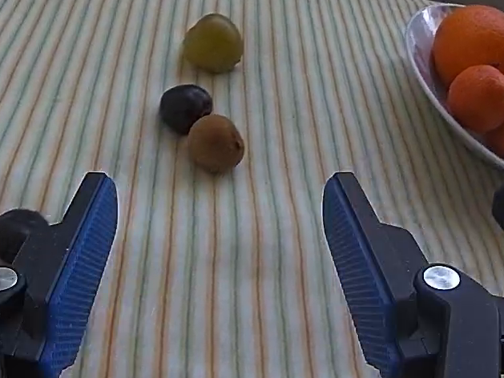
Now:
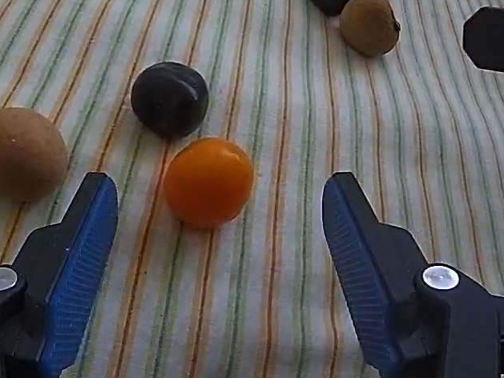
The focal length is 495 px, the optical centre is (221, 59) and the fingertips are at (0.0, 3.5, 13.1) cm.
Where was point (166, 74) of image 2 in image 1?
[13, 222]
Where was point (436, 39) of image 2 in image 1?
[293, 142]
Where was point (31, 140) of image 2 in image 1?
out of view
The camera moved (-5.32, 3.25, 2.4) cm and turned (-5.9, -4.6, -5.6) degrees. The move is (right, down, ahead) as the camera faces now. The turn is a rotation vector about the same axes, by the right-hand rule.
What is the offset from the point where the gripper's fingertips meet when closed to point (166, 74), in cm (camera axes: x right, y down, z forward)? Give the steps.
In image 1: (13, 222)
Lens distortion: too large to triangulate
Estimated depth: about 15.3 cm
Right of the camera = (x - centre x) * depth / focal length = (166 - 221) * 15.3 / 495 = -1.7 cm
Down from the camera = (y - centre y) * depth / focal length = (74 - 59) * 15.3 / 495 = 0.5 cm
From the fingertips = (right, down, depth) - fingertips = (-1.7, 0.5, 15.3) - (0.0, 3.5, 13.1) = (-1.7, -3.0, 2.2) cm
Would closing now pinch that exact spot? no
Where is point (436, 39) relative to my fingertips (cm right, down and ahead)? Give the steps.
In image 1: (293, 142)
Lens distortion: too large to triangulate
Estimated depth: about 23.4 cm
Right of the camera: about 10.9 cm
Down from the camera: about -1.0 cm
From the fingertips = (right, down, depth) - fingertips = (10.9, -1.0, 23.4) - (0.0, 3.5, 13.1) = (10.9, -4.5, 10.3) cm
Would closing now pinch that exact spot? no
